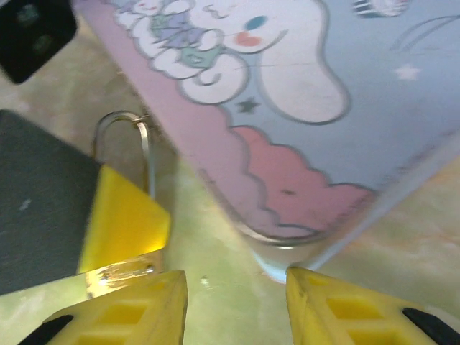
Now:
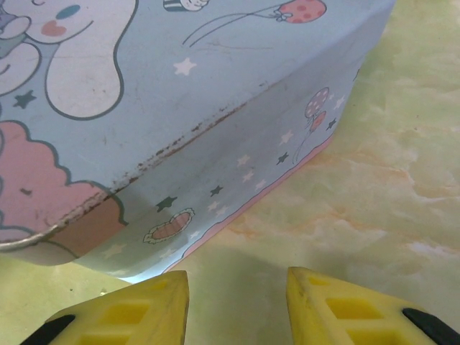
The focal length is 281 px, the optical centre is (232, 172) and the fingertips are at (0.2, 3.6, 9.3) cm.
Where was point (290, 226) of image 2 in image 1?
[391, 241]
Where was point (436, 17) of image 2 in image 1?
out of view
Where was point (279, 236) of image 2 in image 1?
[379, 250]
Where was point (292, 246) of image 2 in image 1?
[394, 263]
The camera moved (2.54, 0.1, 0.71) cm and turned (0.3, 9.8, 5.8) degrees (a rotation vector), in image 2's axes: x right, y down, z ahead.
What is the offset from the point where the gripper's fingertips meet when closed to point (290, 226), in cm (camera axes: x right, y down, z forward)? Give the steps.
Same point in image 1: (391, 241)
Lens distortion: small
Corrected for the turn = (391, 241) rotated by (-0.3, -9.8, -5.8) degrees = (338, 224)
Disparity in x = 338 - 290 = 48 px
Pixels from centre = 338 - 232 = 106 px
Depth = (focal length * move right - pixels from centre * move ahead) / disparity = (281 * 2.54 - 106 * 0.71) / 48 = (713.74 - 75.26) / 48 = 638.48 / 48 = 13.3 cm
Right of the camera = (x - centre x) * depth / focal length = (290 - 232) * 13.3 / 281 = 2.7 cm
Down from the camera = (y - centre y) * depth / focal length = (226 - 172) * 13.3 / 281 = 2.6 cm
From the fingertips = (right, down, depth) - fingertips = (2.7, 2.6, 13.3) - (0.2, 3.6, 9.3) = (2.5, -1.0, 4.0) cm
Between the fingers? no
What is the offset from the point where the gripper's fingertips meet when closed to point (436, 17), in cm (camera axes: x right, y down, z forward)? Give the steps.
Same point in image 1: out of view, so can't triangulate
Estimated depth: about 18.4 cm
Right of the camera: about 13.6 cm
Down from the camera: about -10.3 cm
From the fingertips = (right, down, depth) - fingertips = (13.6, -10.3, 18.4) - (0.2, 3.6, 9.3) = (13.4, -13.9, 9.1) cm
Between the fingers? no
